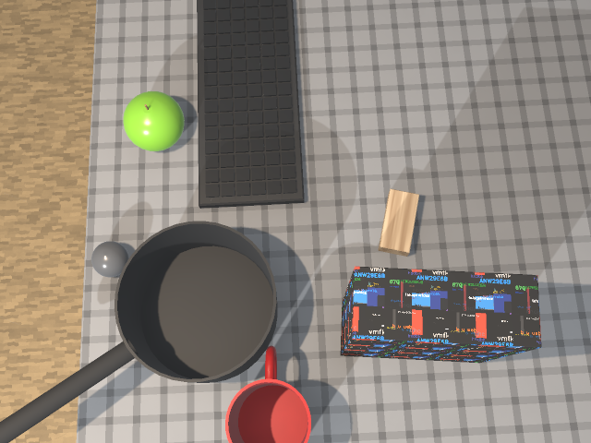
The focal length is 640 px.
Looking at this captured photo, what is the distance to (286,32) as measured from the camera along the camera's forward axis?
84.4 cm

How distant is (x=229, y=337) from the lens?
0.747m

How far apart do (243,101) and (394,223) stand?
0.249 meters

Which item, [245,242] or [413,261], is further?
[413,261]

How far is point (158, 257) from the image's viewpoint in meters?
0.743

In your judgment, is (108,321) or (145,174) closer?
(108,321)

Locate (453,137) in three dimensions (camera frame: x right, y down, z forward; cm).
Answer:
(20.3, -10.8, 81.8)

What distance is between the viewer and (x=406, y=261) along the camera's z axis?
774mm

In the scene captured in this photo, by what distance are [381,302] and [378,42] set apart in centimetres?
43.3

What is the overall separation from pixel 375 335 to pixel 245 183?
307 mm

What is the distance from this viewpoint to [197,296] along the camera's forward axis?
29.96 inches

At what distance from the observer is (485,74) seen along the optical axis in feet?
2.763

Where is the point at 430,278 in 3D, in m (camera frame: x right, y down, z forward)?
(0.119, 0.050, 0.563)

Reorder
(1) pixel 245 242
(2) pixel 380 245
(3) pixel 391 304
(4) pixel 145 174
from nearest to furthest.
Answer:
(3) pixel 391 304, (1) pixel 245 242, (2) pixel 380 245, (4) pixel 145 174

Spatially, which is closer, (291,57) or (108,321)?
(108,321)

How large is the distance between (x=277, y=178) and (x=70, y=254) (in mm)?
1150

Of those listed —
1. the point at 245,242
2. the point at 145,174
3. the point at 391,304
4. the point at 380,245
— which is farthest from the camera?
the point at 145,174

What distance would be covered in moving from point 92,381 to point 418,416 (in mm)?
358

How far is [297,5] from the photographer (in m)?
0.875

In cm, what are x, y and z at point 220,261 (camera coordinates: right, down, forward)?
(-9.1, 4.9, 77.3)

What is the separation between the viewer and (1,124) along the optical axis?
6.141 feet

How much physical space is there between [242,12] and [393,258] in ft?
1.262

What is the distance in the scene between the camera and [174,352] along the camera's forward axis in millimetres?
743
